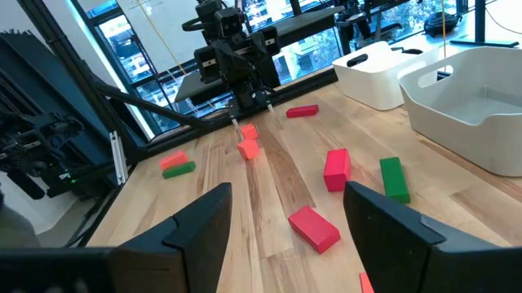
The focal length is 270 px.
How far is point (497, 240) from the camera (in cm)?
23.2
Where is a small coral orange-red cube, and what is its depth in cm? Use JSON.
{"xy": [247, 146], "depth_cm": 52.7}
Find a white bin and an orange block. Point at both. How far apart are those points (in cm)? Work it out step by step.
White bin: at (465, 109), depth ≈ 40.9 cm
Orange block: at (178, 158), depth ≈ 61.4 cm
Gap across the image ≈ 52.3 cm
Depth gap = 61.4 - 40.9 = 20.5 cm
Total distance = √(gap across the image² + depth gap²) = √(52.3² + 20.5²) = 56.2 cm
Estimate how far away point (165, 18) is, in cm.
295.3
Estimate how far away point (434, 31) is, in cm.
332.2
